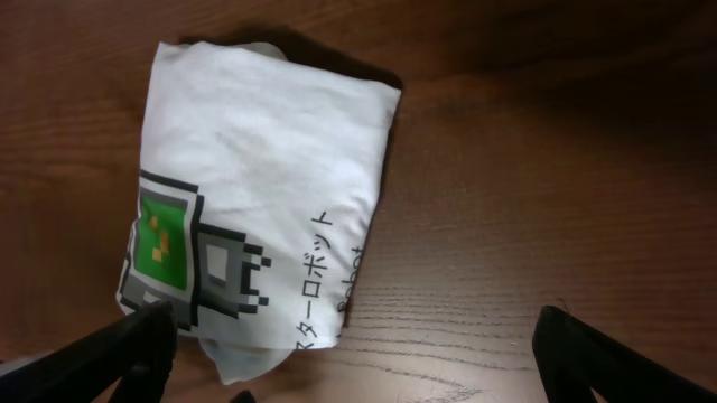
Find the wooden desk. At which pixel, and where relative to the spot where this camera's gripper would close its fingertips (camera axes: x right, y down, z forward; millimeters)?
(538, 168), offset (109, -54, 121)

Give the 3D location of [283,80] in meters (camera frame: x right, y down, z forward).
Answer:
(-0.045, -0.076, 0.229)

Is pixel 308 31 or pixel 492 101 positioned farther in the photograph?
pixel 308 31

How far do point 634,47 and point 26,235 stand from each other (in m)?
0.555

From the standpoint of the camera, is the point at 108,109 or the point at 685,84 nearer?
the point at 685,84

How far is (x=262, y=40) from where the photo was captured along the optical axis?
0.919 ft

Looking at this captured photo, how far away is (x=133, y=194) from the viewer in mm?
331

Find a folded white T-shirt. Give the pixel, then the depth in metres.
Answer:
[270, 168], 0.235 metres

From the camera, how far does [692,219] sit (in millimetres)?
191

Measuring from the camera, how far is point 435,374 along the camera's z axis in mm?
240

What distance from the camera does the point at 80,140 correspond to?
0.354 m

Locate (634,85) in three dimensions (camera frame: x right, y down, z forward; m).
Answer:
(0.154, -0.063, 0.198)

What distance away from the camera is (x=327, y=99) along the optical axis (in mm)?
228

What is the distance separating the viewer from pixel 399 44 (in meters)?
0.243

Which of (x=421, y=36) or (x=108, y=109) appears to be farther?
(x=108, y=109)

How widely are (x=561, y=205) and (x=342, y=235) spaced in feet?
0.439

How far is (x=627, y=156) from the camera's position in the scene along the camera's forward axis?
20.0 cm

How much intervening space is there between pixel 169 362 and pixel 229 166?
160 mm

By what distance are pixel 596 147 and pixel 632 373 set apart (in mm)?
178
